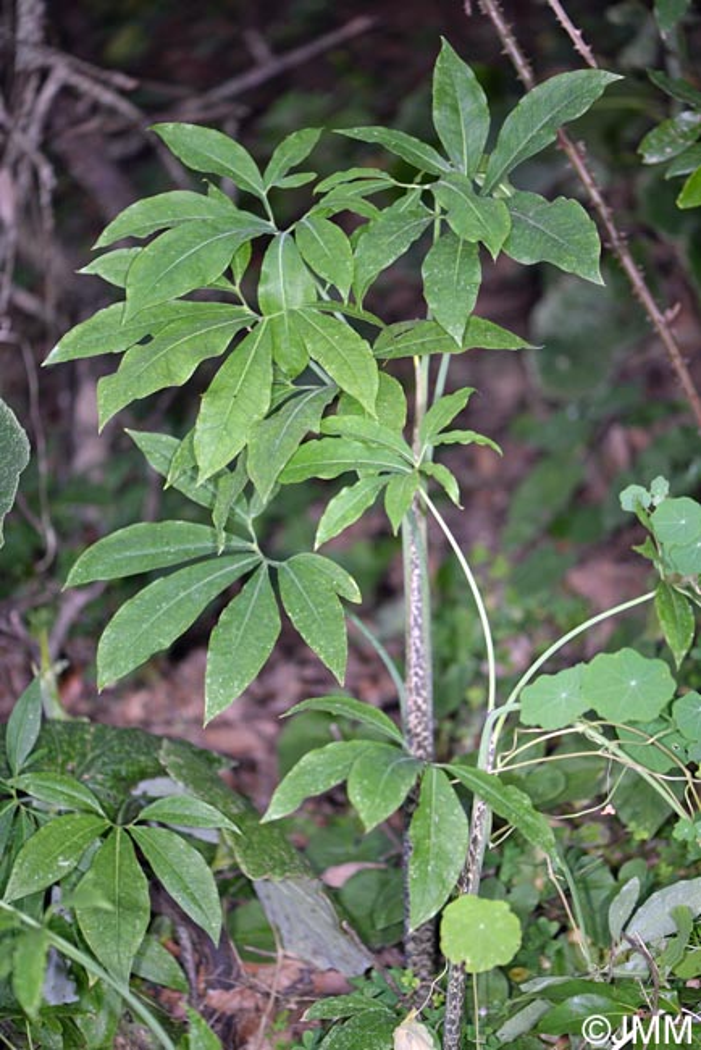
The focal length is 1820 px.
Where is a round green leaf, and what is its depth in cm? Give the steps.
Location: (627, 687)
Endpoints: (582, 680), (674, 690)
Apparent span = √((674 - 582)² + (690 - 680)²) = 93 px
Physical span ≈ 6.6 cm
Distance = focal length · physical span / apparent span = 1820 · 6.6 / 93 = 129.2 cm
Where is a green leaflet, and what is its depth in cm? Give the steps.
Location: (144, 550)
Endpoints: (68, 574), (244, 543)
Apparent span = √((244 - 68)² + (574 - 543)²) = 179 px
Physical span ≈ 13.7 cm
Distance = focal length · physical span / apparent span = 1820 · 13.7 / 179 = 139.3 cm
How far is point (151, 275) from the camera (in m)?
1.299
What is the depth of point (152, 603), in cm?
135.7
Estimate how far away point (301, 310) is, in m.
1.324
